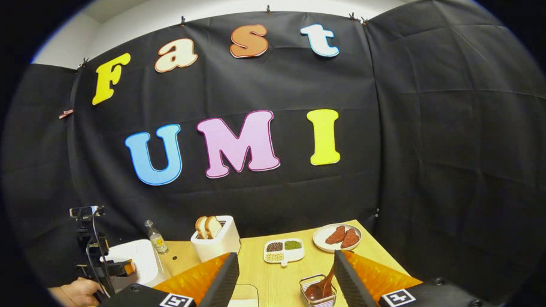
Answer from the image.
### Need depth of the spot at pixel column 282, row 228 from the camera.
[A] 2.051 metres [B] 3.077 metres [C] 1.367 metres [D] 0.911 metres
D

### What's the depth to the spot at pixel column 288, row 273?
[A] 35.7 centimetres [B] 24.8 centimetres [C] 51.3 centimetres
C

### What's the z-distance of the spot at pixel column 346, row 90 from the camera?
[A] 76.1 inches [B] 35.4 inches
B

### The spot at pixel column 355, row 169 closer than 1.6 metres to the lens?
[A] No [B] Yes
B

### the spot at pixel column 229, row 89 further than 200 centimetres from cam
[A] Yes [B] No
B

